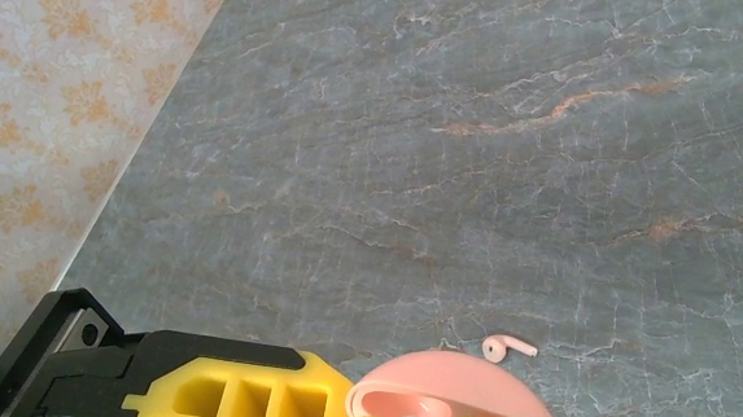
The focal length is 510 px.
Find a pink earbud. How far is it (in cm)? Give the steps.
Location: (497, 345)
Opposite edges: (483, 351), (528, 343)
Apparent size = √((528 - 483)² + (351 - 343)²) = 46 px
True size ≈ 2.8 cm
Distance = focal length × true size / apparent size = 510 × 2.8 / 46 = 31.0 cm
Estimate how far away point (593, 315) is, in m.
0.300
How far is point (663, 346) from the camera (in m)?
0.279
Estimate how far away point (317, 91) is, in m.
0.472
